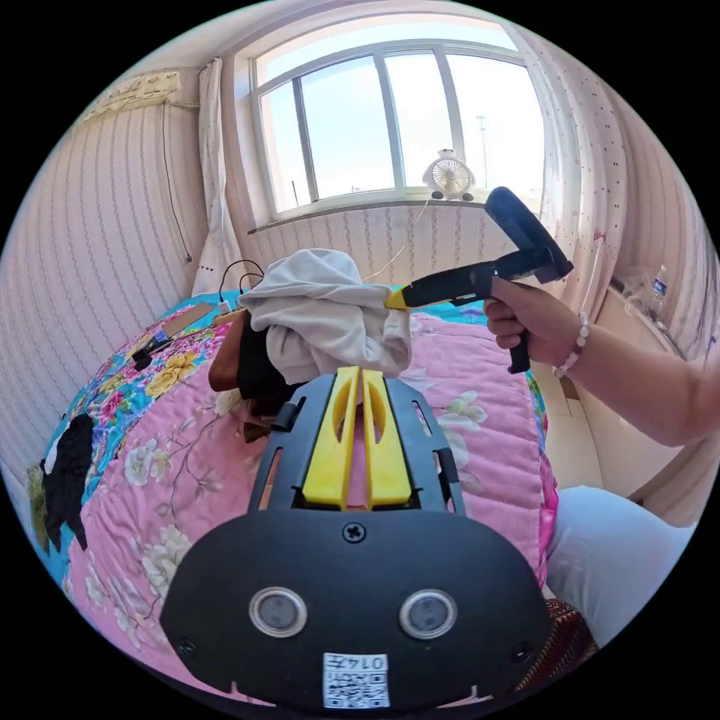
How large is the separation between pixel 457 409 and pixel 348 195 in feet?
5.351

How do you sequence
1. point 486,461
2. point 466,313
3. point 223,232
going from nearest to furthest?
point 486,461, point 466,313, point 223,232

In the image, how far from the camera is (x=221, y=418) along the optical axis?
1.316 feet

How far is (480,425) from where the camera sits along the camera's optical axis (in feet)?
1.079

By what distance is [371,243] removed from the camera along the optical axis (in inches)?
50.70

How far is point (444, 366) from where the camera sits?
1.491 feet

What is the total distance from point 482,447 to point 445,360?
0.225m

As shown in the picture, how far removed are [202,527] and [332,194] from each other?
1.943 meters

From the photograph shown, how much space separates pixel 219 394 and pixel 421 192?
62.53 inches

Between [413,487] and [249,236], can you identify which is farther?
[249,236]

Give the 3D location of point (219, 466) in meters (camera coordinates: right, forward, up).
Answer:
(-0.266, 0.318, -0.182)

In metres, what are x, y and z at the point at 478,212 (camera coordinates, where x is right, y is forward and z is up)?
(0.688, 0.935, 0.916)

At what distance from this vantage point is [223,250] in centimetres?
141.8

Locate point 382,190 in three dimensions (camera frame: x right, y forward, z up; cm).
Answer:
(14.6, 116.9, 124.4)

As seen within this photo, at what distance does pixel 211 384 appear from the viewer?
0.329m

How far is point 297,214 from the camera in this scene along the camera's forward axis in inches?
56.71

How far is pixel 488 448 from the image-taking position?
0.965 ft

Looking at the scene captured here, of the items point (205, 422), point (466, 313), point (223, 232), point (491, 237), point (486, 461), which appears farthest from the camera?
point (223, 232)

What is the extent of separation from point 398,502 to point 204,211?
2.322m

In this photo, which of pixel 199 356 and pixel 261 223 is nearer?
pixel 199 356

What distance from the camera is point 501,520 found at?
0.685 ft

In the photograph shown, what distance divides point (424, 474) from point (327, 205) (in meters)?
1.834
